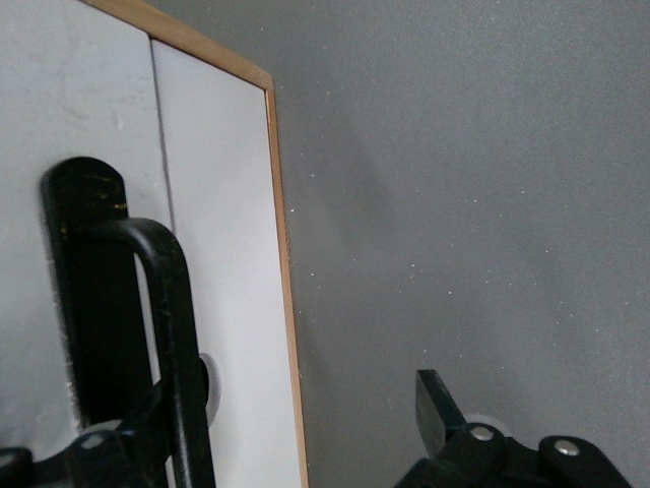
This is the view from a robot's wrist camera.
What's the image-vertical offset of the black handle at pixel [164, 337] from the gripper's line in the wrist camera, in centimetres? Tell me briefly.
A correction of 3.7 cm up.

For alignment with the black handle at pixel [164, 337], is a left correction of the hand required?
yes

